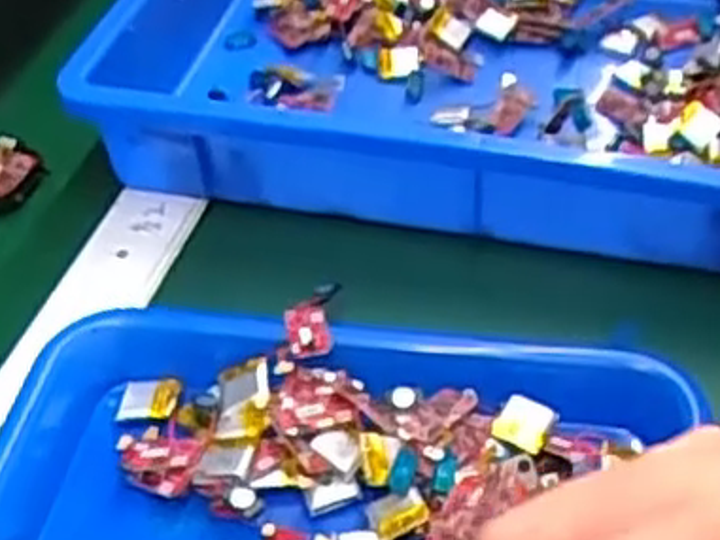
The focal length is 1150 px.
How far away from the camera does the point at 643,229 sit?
18.73 inches

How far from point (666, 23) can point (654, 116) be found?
97 mm

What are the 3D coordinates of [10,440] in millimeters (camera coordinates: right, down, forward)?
(-129, 63, 448)

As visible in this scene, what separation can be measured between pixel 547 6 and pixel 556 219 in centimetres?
17.8

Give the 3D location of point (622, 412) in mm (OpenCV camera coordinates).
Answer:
(100, 55, 435)

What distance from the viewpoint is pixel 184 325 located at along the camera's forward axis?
45.4 centimetres

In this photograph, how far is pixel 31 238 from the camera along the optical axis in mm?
541

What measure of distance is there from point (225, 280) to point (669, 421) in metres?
0.202

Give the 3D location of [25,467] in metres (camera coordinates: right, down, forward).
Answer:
(-0.121, 0.072, 0.441)

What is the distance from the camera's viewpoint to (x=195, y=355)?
457 millimetres

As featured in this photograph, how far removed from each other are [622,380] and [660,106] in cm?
16.8

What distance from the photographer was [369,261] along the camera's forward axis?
1.691 ft

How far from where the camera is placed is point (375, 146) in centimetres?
47.1

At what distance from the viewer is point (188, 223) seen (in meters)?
0.530

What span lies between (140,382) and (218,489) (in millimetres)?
68

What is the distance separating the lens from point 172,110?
489mm

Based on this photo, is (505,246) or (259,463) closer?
(259,463)

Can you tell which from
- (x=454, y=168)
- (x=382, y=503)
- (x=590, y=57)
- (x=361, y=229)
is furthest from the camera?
(x=590, y=57)

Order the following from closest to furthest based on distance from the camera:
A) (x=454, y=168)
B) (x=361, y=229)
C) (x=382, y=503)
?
(x=382, y=503), (x=454, y=168), (x=361, y=229)

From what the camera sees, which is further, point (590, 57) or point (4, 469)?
point (590, 57)

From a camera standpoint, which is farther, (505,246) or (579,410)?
(505,246)

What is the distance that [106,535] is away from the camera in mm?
415

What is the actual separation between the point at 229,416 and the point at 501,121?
0.210 m
